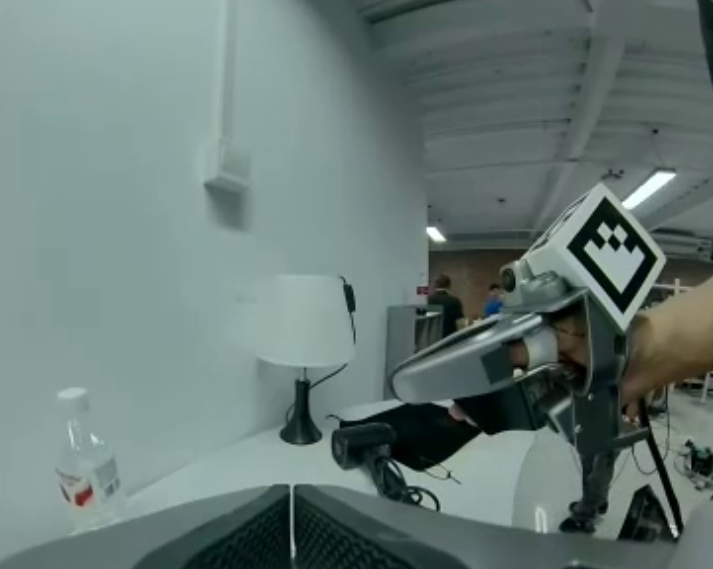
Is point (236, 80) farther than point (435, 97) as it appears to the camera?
No

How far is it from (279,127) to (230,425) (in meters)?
0.72

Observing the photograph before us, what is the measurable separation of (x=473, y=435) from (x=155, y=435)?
0.68m

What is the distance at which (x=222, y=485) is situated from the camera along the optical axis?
38.7cm

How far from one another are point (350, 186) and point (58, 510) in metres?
1.16

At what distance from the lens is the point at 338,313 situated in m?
0.58

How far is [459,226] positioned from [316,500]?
16.878ft

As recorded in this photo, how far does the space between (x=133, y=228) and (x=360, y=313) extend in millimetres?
851

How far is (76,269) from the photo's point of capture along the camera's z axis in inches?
11.55

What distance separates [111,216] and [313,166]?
60.4 cm

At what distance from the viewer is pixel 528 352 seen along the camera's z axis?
173 millimetres

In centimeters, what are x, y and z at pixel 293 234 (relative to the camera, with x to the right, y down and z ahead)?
(-15.7, -13.1, 75.5)

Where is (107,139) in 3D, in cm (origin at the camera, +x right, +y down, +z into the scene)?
(-34.9, -23.8, 33.8)

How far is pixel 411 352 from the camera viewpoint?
136.7 centimetres

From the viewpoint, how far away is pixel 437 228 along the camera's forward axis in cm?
501.1

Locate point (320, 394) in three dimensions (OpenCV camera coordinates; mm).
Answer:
(-99, 327, 847)

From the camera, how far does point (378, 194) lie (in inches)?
52.44

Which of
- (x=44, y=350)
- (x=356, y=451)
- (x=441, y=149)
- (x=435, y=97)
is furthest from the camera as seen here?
(x=441, y=149)

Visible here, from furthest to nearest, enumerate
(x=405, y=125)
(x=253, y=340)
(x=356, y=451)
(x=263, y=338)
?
(x=405, y=125), (x=253, y=340), (x=263, y=338), (x=356, y=451)

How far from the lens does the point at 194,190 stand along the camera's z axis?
48.5cm

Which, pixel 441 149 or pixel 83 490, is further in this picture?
pixel 441 149

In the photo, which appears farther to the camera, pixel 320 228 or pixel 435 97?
pixel 435 97

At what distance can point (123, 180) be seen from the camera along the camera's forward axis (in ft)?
1.19
